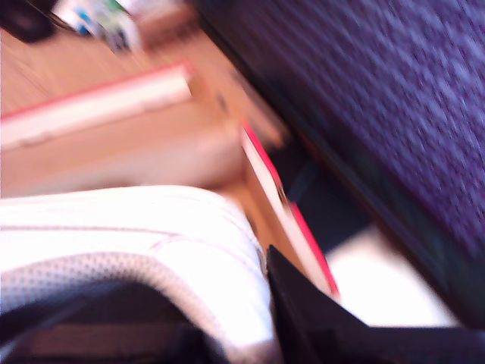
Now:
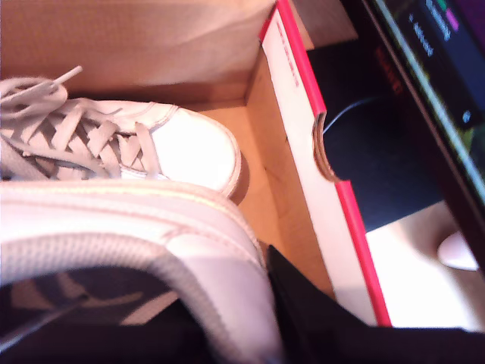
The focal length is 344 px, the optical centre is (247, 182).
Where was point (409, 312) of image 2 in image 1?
[385, 295]
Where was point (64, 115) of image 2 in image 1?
hidden
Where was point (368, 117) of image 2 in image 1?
[324, 172]
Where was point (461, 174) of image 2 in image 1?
[355, 189]
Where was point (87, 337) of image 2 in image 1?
on the gripper
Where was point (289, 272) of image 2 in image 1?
on the gripper
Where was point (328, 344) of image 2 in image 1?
on the gripper
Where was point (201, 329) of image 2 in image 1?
on the gripper
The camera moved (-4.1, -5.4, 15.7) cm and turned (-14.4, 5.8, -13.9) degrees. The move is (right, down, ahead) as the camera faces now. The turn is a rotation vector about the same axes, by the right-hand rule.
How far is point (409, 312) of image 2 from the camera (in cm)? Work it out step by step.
Match in image 1: (385, 295)
Lens distortion: small
With the camera's turn undone = (385, 295) rotated by (14.4, -5.8, 13.9) degrees = (321, 226)
Shift in x = 321 - 409 = -88 px
Pixels from centre = 321 - 247 = 74 px
Depth = (focal length × move right - pixels from centre × move ahead) / shift = (344 × (-4.1) - 74 × 15.7) / (-88) = (-1410.4 - 1161.8) / (-88) = -2572.2 / (-88) = 29.2 cm
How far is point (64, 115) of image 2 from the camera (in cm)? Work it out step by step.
Match in image 1: hidden, so can't triangulate
Estimated depth ≈ 24.8 cm
